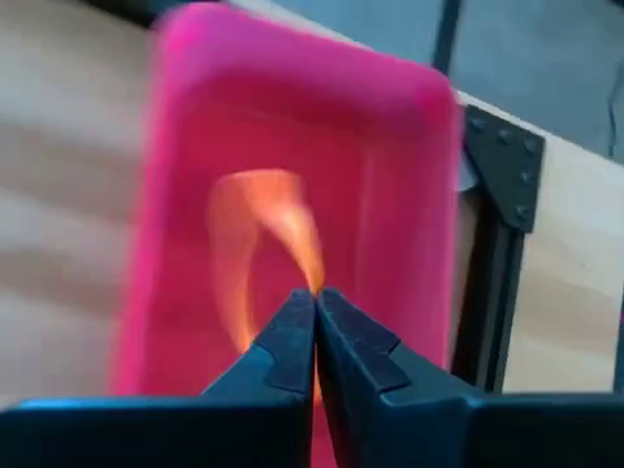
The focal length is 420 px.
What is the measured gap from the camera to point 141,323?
0.616 ft

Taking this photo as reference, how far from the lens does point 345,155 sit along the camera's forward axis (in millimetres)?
232

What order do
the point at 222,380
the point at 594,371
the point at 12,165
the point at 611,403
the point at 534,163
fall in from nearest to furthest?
the point at 611,403
the point at 222,380
the point at 12,165
the point at 534,163
the point at 594,371

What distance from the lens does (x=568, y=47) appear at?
1.594 metres

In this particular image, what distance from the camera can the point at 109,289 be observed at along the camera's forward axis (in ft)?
0.614

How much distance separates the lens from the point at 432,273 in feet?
0.612

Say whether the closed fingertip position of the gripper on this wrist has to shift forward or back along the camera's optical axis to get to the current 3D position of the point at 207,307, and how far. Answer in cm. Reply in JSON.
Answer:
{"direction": "forward", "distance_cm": 9.2}

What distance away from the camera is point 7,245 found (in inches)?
6.79

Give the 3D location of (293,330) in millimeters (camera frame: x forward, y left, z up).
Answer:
(79, 4, -18)

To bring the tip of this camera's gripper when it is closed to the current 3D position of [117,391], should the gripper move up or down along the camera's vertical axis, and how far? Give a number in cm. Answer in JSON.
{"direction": "down", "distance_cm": 5.2}

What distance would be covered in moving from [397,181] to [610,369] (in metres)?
0.215

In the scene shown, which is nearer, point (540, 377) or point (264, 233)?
point (264, 233)

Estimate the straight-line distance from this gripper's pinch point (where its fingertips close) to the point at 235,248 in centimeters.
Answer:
10.6

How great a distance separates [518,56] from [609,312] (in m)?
1.447

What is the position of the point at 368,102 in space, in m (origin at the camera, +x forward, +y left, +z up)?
(0.209, -0.027, 0.064)

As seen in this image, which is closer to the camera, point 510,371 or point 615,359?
point 510,371

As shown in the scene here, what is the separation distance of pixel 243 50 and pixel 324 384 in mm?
136

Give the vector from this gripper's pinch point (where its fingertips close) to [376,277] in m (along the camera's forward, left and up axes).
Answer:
(0.114, -0.031, -0.004)

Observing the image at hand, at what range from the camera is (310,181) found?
224 mm

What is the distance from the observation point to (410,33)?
1323mm

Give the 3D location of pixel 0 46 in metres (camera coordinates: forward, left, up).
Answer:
(0.178, 0.140, 0.085)

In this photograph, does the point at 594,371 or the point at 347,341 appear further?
the point at 594,371

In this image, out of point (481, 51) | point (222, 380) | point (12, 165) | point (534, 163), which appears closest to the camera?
point (222, 380)

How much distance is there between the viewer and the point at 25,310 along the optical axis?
173 mm

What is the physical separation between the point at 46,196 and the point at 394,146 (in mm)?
170

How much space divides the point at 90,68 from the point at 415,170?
16.3 centimetres

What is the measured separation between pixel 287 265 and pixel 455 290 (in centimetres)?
10.3
